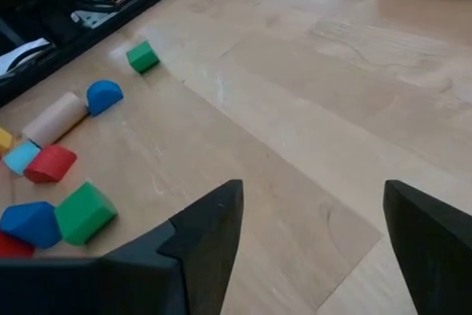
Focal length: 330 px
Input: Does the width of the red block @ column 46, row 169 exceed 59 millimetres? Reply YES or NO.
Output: NO
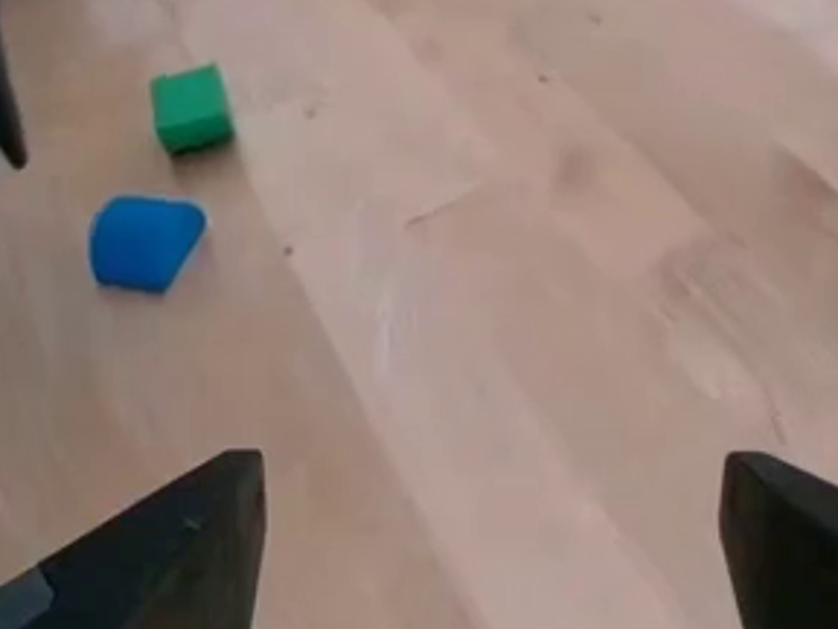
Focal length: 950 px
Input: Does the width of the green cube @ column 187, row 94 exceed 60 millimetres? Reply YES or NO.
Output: NO
